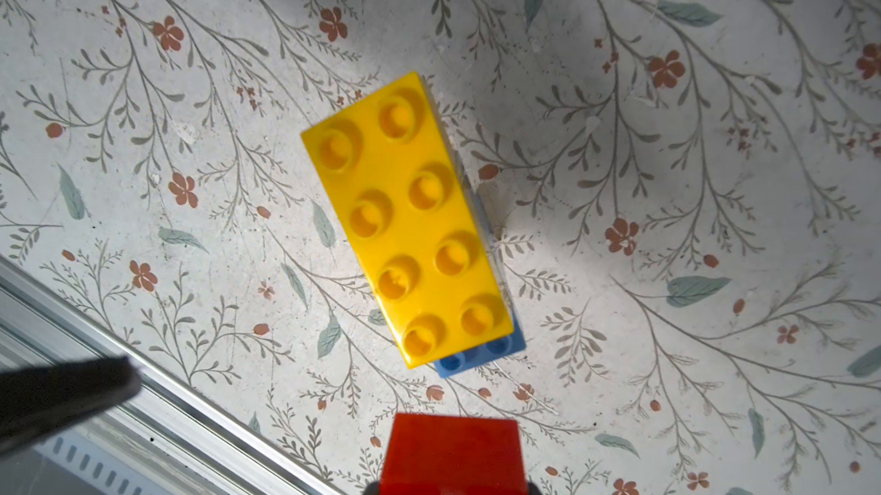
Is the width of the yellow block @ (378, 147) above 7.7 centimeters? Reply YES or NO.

NO

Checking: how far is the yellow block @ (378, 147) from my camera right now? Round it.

9 centimeters

